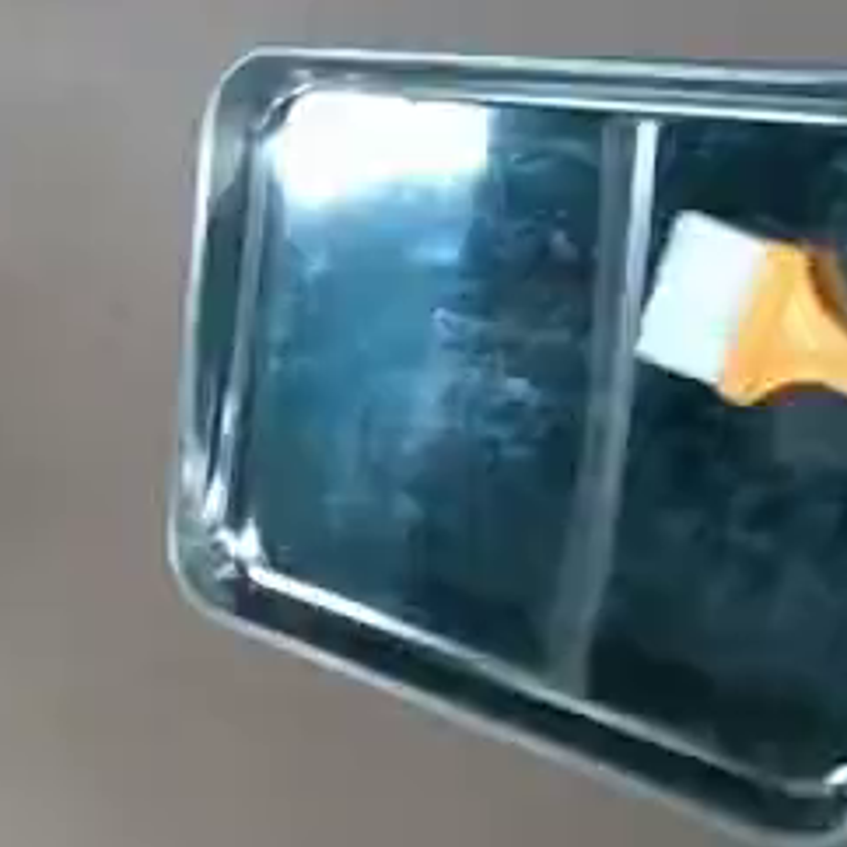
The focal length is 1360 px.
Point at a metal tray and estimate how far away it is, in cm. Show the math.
Pixel: (439, 488)
Opposite edges: (486, 724), (637, 66)
Size in the image = sqrt((637 - 486)^2 + (724 - 66)^2) = 675 px
Physical size ≈ 20.6 cm
Depth = focal length * physical size / size in the image = 1360 * 20.6 / 675 = 41.5 cm
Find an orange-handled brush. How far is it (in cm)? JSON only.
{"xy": [750, 320], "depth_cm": 37.3}
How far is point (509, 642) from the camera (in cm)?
44.3
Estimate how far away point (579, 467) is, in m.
0.420
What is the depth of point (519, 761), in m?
0.444
